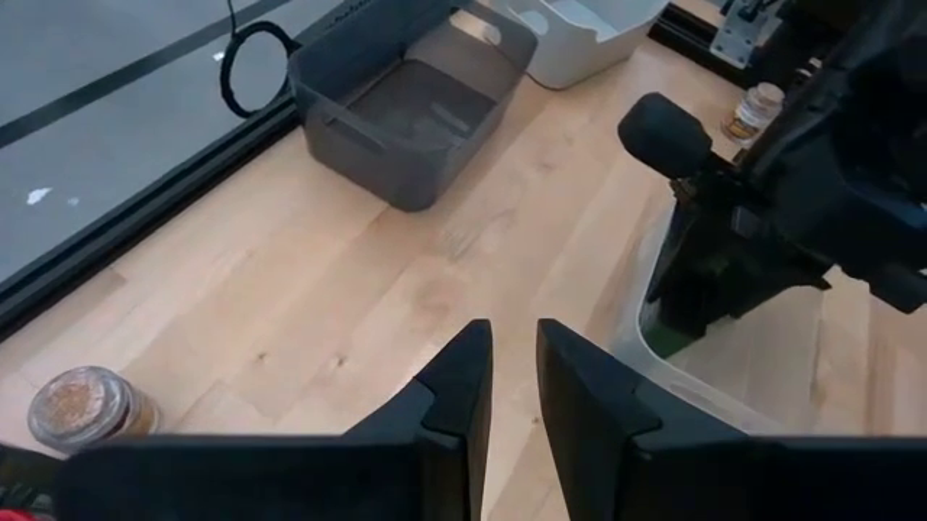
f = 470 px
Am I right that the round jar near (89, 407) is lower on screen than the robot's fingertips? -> yes
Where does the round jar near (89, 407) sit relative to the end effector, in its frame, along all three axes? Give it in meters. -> left by 0.191 meters, down by 0.084 meters and forward by 0.087 meters
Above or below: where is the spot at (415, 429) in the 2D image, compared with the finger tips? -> below
